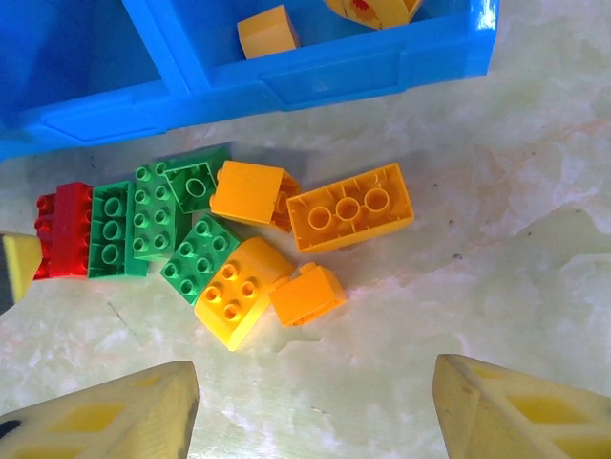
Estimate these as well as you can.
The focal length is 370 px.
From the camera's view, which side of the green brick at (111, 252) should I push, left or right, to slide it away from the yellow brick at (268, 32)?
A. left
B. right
B

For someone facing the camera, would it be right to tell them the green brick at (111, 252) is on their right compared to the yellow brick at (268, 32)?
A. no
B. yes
B

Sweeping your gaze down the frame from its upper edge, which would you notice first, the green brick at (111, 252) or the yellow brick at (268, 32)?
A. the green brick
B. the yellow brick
B

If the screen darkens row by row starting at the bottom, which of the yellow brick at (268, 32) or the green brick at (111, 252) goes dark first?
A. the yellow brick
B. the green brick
B

